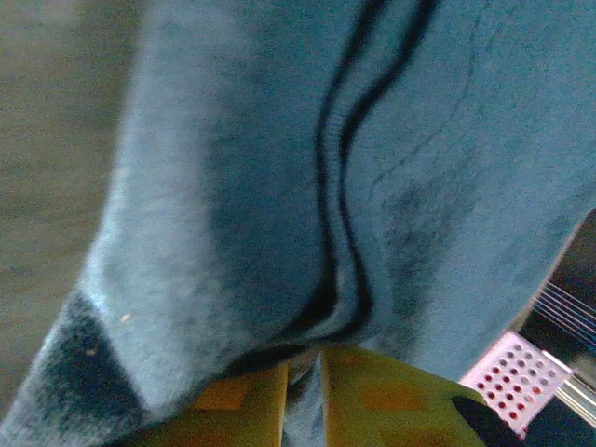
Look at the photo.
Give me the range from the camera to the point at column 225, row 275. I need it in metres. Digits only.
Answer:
0.061
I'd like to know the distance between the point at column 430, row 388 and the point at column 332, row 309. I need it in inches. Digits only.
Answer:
1.0
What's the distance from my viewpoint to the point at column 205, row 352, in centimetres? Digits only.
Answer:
6.4
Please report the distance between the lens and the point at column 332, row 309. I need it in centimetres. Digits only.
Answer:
8.0
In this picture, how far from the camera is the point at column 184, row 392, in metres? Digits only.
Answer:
0.064
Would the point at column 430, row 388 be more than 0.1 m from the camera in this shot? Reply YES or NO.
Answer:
NO
